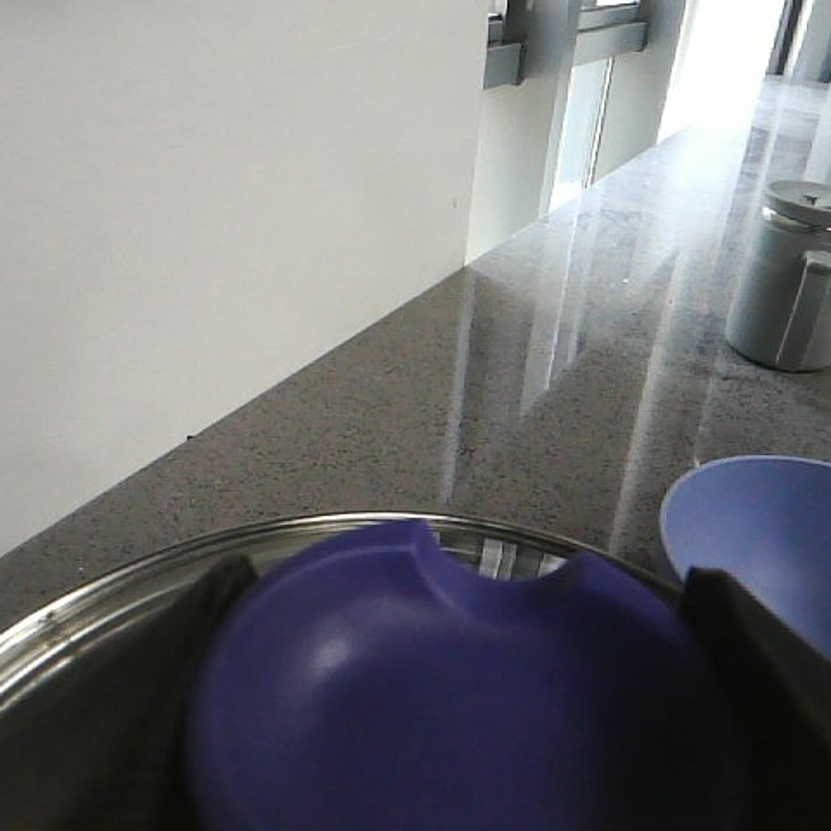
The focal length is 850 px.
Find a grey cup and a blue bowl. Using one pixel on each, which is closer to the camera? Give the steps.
Grey cup: pixel (795, 298), depth ≈ 60.0 cm
Blue bowl: pixel (388, 688), depth ≈ 9.0 cm
Compare the depths: 9.0 < 60.0
Closer to the camera: blue bowl
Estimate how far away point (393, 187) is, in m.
0.586
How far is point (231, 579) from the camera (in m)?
0.099
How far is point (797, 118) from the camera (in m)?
1.557
